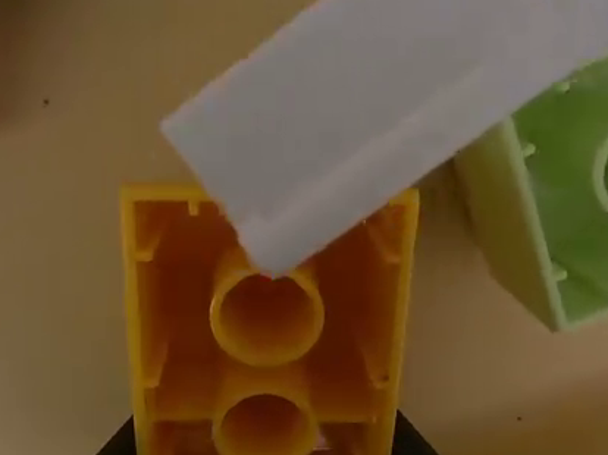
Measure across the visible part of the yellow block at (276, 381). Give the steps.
True span ≈ 3.2 cm
Edge pixels: (133, 379), (399, 384)
Span in the image = sqrt((399 - 133)^2 + (384 - 379)^2) = 266 px
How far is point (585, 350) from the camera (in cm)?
9.8
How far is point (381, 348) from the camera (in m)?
0.071
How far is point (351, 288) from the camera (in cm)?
7.7
